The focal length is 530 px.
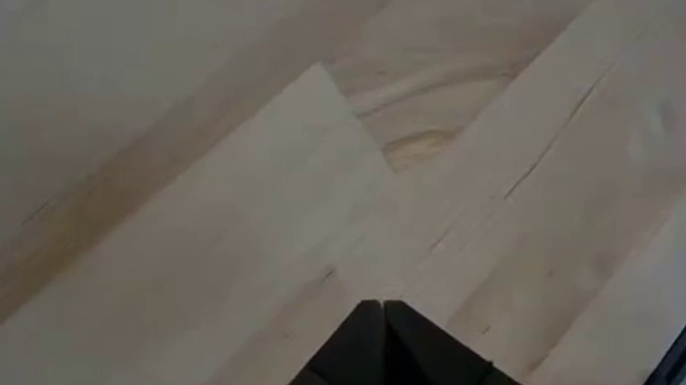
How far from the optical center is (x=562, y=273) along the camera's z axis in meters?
0.205

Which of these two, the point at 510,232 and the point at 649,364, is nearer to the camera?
the point at 510,232

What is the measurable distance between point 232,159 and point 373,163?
4.4cm

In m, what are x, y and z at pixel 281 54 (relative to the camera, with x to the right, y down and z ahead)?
(-0.017, -0.038, 0.149)

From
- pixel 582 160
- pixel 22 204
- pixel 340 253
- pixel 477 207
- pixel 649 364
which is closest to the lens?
pixel 22 204

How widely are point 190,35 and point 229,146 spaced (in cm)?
2.9

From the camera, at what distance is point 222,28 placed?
142mm

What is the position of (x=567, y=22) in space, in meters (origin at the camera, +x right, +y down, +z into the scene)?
(0.082, -0.062, 0.198)

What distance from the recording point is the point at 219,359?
145 mm

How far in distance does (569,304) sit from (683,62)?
0.383 feet

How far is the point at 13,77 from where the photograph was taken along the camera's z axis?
121mm

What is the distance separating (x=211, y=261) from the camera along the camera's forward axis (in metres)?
0.143

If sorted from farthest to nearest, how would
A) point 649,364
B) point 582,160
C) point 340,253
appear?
point 649,364
point 582,160
point 340,253

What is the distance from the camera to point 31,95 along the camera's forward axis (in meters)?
0.122

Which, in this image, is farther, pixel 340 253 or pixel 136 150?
pixel 340 253

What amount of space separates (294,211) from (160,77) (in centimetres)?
5.0

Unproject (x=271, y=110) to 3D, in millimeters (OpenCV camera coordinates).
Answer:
(-20, -23, 149)

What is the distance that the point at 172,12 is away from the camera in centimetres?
13.6

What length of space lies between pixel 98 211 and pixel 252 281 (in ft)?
0.145

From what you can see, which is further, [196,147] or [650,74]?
[650,74]

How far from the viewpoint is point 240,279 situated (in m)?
0.147

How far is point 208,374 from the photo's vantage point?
14.3 centimetres

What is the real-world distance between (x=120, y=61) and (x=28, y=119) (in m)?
0.025
